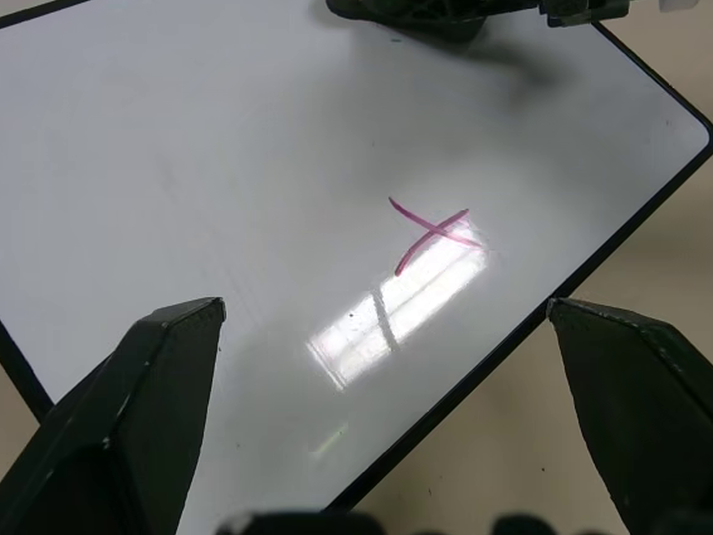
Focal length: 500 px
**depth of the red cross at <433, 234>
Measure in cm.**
16.6 cm

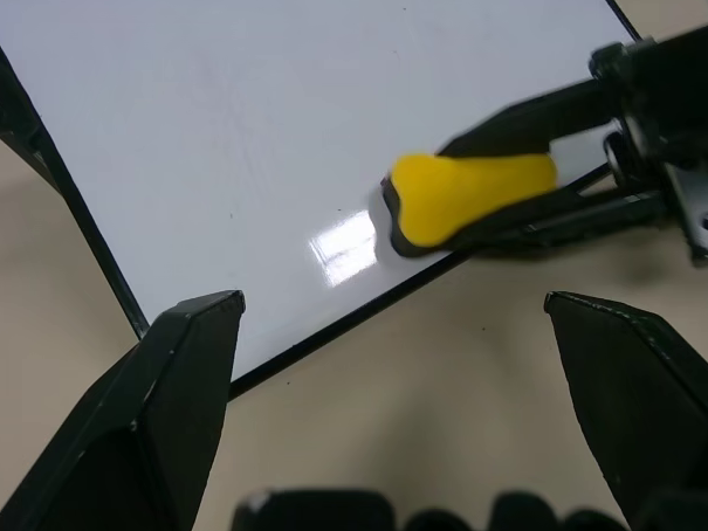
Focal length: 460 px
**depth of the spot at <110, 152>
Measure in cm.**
16.3 cm

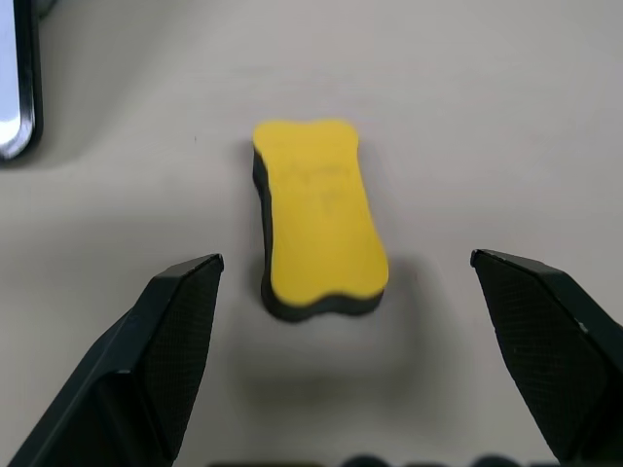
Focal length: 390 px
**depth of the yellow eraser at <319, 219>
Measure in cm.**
12.0 cm

